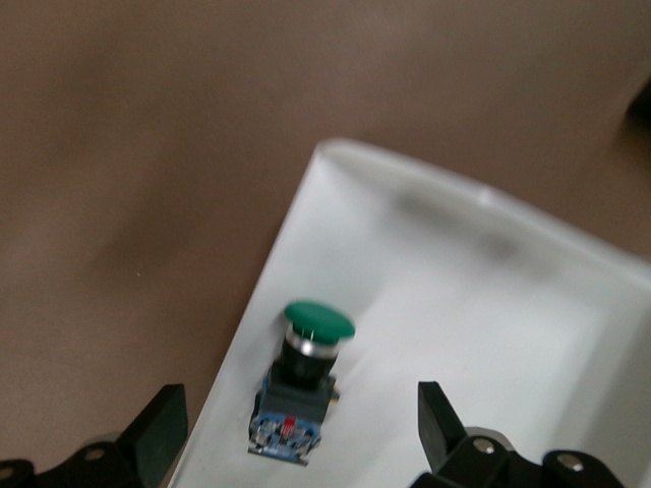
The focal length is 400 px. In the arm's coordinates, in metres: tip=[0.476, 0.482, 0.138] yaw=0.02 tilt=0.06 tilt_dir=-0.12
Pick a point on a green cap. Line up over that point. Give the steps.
Green cap: at (317, 322)
Spot straight below the gripper: (300, 323)
Gap right in the image: about 0.010 m
Gap up in the image: about 0.000 m
Image right, in the arm's axes = (cos(yaw), sin(yaw)) = (cos(0.02), sin(0.02)) = (1.000, 0.020)
Image up, in the arm's axes = (-sin(yaw), cos(yaw)) = (-0.020, 1.000)
Move = gap right * image right + gap up * image up = 0.010 * (1.000, 0.020) + 0.000 * (-0.020, 1.000) = (0.010, 0.000) m
Goal = tip + move = (0.476, 0.482) + (0.010, 0.000) = (0.486, 0.482) m
Distance to move = sqrt(0.010^2 + 0.000^2) = 0.010 m
Lined up before moving (within 0.02 m)? 0.010 < 0.02, so yes
